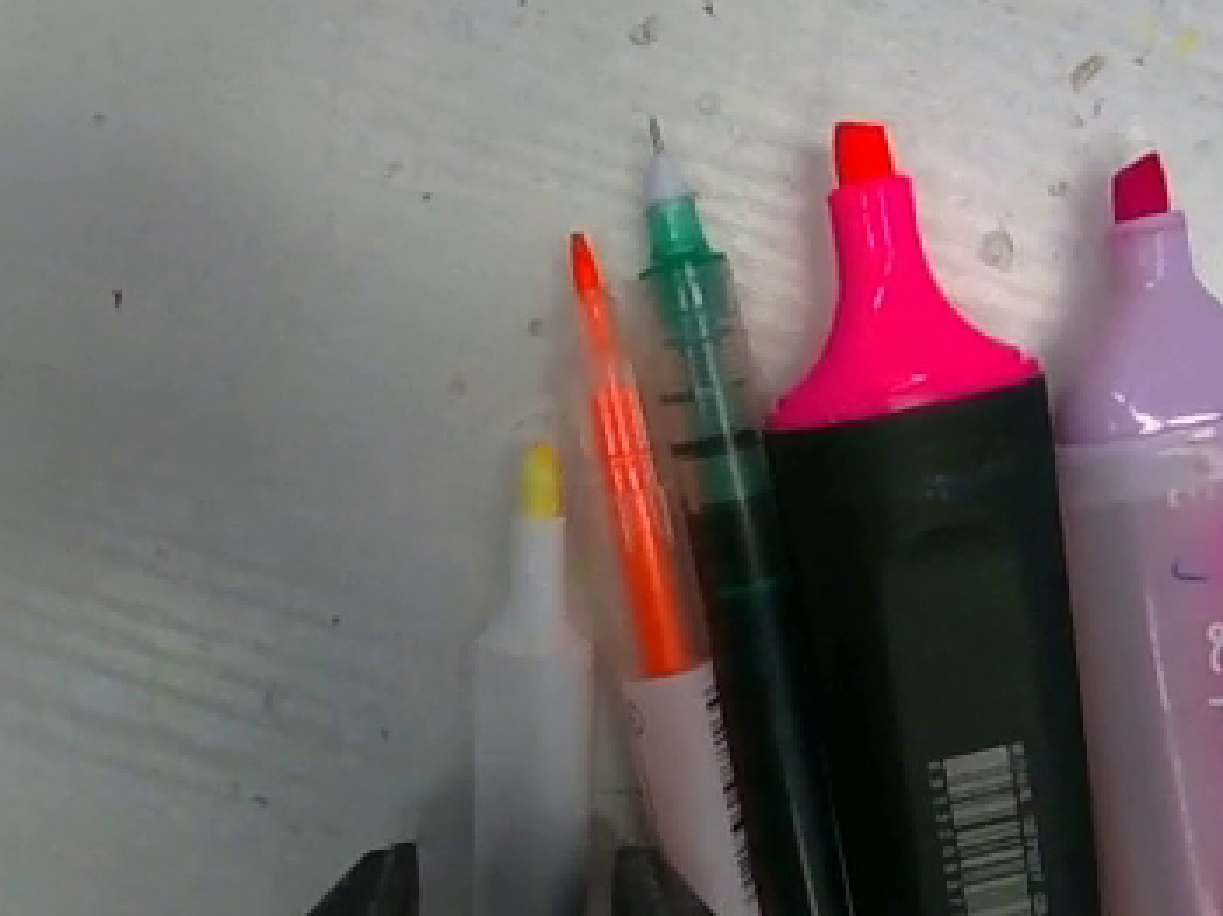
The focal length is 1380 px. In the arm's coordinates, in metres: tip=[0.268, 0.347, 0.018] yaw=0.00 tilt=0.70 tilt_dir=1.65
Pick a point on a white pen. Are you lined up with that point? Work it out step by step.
White pen: at (525, 854)
Spot straight below the gripper: (513, 824)
Gap right in the picture ≈ 0.001 m
Gap up in the picture ≈ -0.003 m
Picture right, in the arm's axes = (cos(yaw), sin(yaw)) = (cos(0.00), sin(0.00)) = (1.000, 0.000)
Picture up, in the arm's axes = (-sin(yaw), cos(yaw)) = (0.000, 1.000)
Move = gap right × picture right + gap up × picture up = 0.001 × (1.000, 0.000) + (-0.003) × (0.000, 1.000) = (0.001, -0.003) m
Goal = tip + move = (0.268, 0.347) + (0.001, -0.003) = (0.269, 0.344) m
Distance to move = √(0.001² + (-0.003)²) = 0.003 m
Lined up (within 0.02 m)? 0.003 < 0.02, so yes
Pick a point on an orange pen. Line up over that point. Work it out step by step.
Orange pen: at (620, 470)
Spot straight below the gripper: (513, 824)
Gap right in the picture ≈ 0.011 m
Gap up in the picture ≈ 0.039 m
Picture right, in the arm's axes = (cos(yaw), sin(yaw)) = (cos(0.00), sin(0.00)) = (1.000, 0.000)
Picture up, in the arm's axes = (-sin(yaw), cos(yaw)) = (0.000, 1.000)
Move = gap right × picture right + gap up × picture up = 0.011 × (1.000, 0.000) + 0.039 × (0.000, 1.000) = (0.011, 0.039) m
Goal = tip + move = (0.268, 0.347) + (0.011, 0.039) = (0.279, 0.386) m
Distance to move = √(0.011² + 0.039²) = 0.041 m
Already lined up (within 0.02 m)? 0.041 ≥ 0.02, so no
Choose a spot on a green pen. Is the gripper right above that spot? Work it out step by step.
Green pen: at (725, 540)
Spot straight below the gripper: (513, 824)
Gap right in the picture ≈ 0.022 m
Gap up in the picture ≈ 0.032 m
Picture right, in the arm's axes = (cos(yaw), sin(yaw)) = (cos(0.00), sin(0.00)) = (1.000, 0.000)
Picture up, in the arm's axes = (-sin(yaw), cos(yaw)) = (0.000, 1.000)
Move = gap right × picture right + gap up × picture up = 0.022 × (1.000, 0.000) + 0.032 × (0.000, 1.000) = (0.022, 0.032) m
Goal = tip + move = (0.268, 0.347) + (0.022, 0.032) = (0.290, 0.379) m
Distance to move = √(0.022² + 0.032²) = 0.039 m
Lined up (within 0.02 m)? 0.039 ≥ 0.02, so no
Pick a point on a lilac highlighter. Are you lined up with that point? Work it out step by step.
Lilac highlighter: at (1214, 714)
Spot straight below the gripper: (513, 824)
Gap right in the picture ≈ 0.070 m
Gap up in the picture ≈ 0.016 m
Picture right, in the arm's axes = (cos(yaw), sin(yaw)) = (cos(0.00), sin(0.00)) = (1.000, 0.000)
Picture up, in the arm's axes = (-sin(yaw), cos(yaw)) = (0.000, 1.000)
Move = gap right × picture right + gap up × picture up = 0.070 × (1.000, 0.000) + 0.016 × (0.000, 1.000) = (0.070, 0.016) m
Goal = tip + move = (0.268, 0.347) + (0.070, 0.016) = (0.338, 0.363) m
Distance to move = √(0.070² + 0.016²) = 0.072 m
Lined up (within 0.02 m)? 0.072 ≥ 0.02, so no
